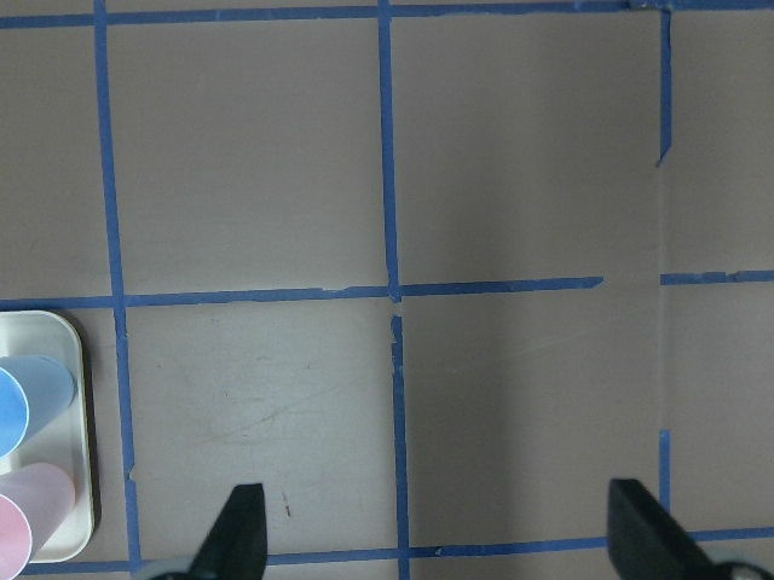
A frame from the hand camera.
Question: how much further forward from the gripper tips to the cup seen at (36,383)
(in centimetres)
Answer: 26.9 centimetres

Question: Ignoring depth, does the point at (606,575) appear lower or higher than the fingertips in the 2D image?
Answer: lower

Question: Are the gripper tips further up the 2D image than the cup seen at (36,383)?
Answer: no

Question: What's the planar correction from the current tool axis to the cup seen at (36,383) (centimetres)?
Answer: 28.9 centimetres left, 4.5 centimetres down

